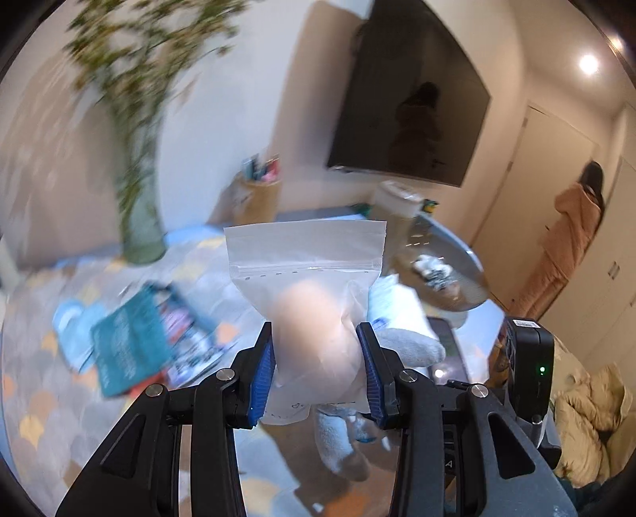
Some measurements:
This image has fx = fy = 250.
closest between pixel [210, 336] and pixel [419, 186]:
pixel [210, 336]
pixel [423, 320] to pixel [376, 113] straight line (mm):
457
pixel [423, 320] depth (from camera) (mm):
334
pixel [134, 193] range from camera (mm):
302
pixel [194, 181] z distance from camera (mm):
424
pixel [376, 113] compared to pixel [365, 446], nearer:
pixel [365, 446]
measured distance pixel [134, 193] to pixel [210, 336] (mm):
267
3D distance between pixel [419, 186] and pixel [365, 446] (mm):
1061
